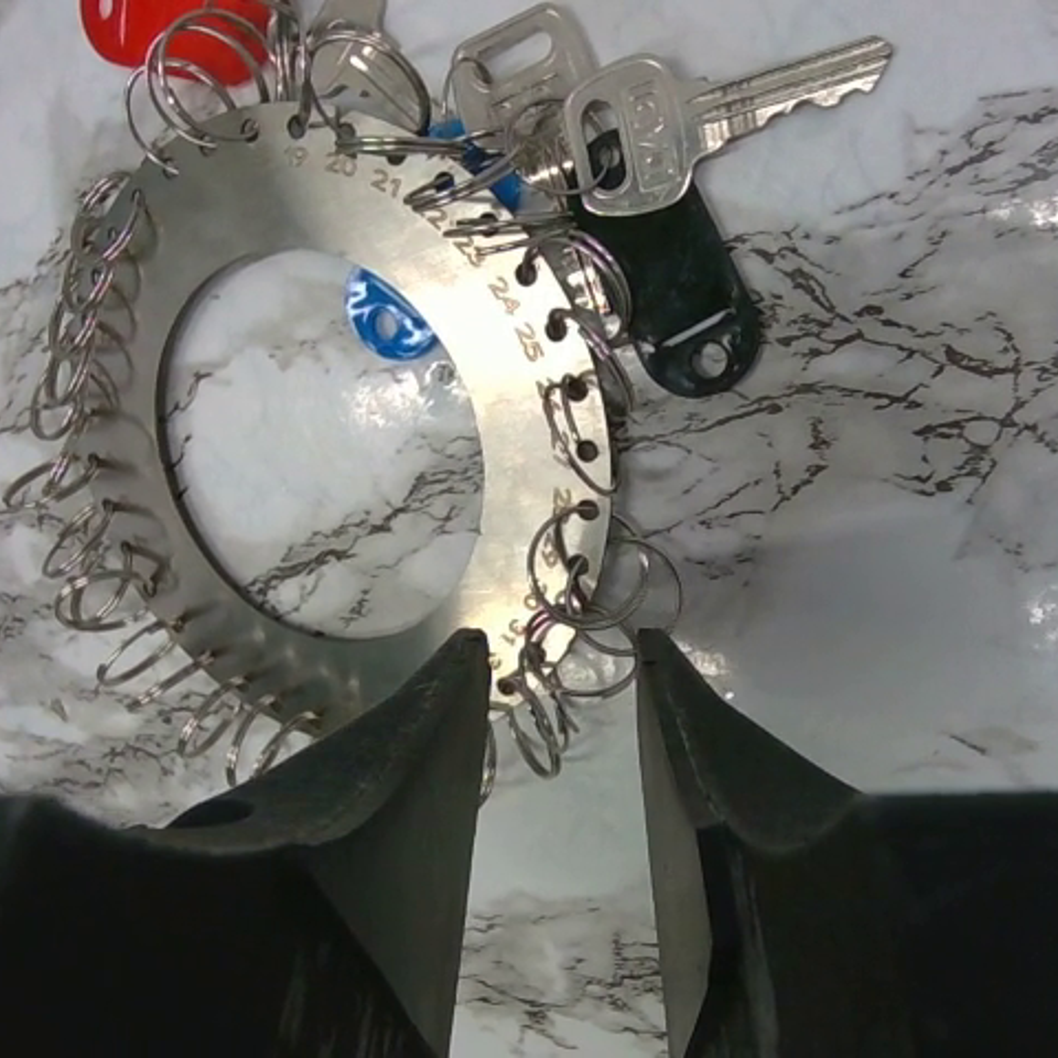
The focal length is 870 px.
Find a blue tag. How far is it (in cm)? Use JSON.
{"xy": [384, 320], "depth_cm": 17.6}
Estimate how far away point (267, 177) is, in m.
0.176
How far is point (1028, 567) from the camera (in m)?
0.145
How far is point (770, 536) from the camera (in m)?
0.160
